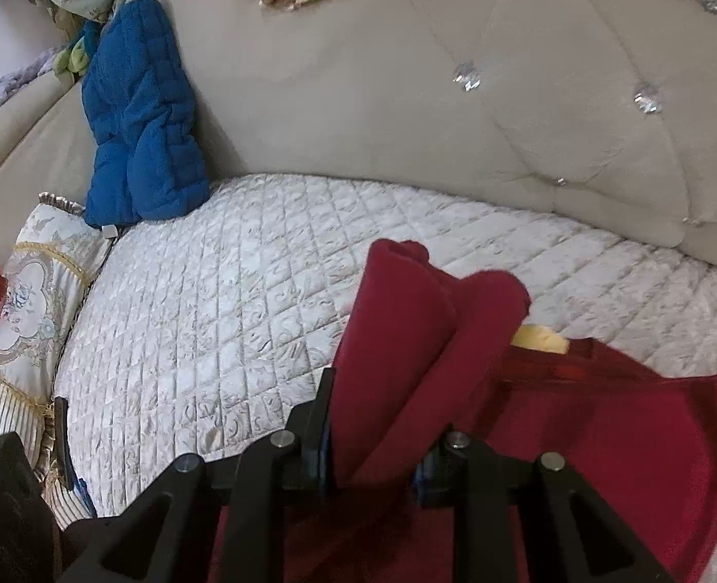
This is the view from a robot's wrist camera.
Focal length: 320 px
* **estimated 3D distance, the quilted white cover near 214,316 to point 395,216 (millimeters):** 221
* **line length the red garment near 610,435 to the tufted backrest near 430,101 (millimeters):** 297
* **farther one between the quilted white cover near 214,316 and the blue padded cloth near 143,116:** blue padded cloth
